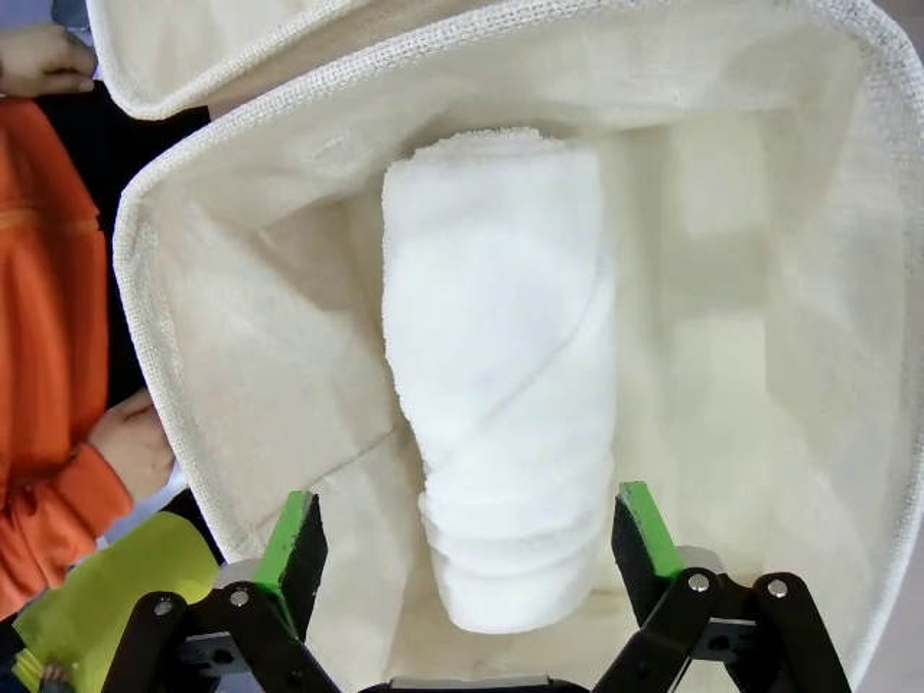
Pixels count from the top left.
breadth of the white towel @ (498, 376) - 3.0 inches
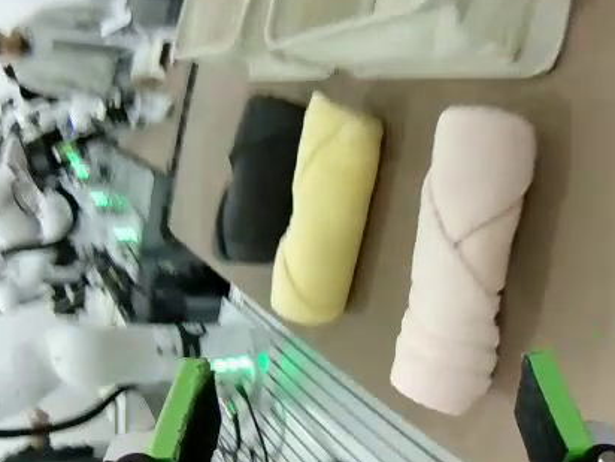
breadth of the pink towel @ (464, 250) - 2.7 inches
